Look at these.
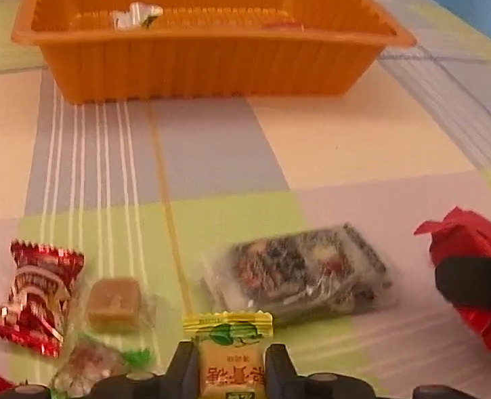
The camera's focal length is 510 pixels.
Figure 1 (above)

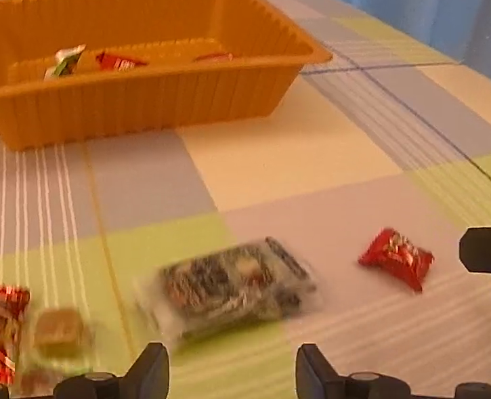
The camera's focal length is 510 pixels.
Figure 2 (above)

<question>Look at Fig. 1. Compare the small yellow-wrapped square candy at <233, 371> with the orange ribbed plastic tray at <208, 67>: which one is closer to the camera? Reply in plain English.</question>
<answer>Going with the small yellow-wrapped square candy.</answer>
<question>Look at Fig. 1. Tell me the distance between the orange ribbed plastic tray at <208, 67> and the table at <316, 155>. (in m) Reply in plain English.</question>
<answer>About 0.093 metres.</answer>
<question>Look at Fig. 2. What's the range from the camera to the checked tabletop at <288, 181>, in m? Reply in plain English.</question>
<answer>0.341 metres or so.</answer>
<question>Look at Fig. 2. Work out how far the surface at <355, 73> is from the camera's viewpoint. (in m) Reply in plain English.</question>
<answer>I'd say 0.507 metres.</answer>
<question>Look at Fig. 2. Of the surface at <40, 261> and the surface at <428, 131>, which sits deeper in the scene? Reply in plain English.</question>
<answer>The surface at <428, 131> is further away.</answer>
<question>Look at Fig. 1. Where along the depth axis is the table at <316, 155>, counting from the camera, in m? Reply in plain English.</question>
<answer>About 0.320 metres from the camera.</answer>
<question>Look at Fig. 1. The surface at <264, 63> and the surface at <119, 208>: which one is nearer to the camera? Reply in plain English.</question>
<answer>The surface at <119, 208> is closer to the camera.</answer>
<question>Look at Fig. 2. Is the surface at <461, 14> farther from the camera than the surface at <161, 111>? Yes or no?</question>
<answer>yes</answer>
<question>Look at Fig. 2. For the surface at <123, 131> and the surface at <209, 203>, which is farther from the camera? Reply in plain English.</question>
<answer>The surface at <123, 131>, it's more distant.</answer>
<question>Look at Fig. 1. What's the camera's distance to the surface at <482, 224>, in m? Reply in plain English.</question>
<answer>Somewhere near 0.192 metres.</answer>
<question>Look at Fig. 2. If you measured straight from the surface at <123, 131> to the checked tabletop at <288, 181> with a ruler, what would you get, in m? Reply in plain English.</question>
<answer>My estimate is 0.128 metres.</answer>
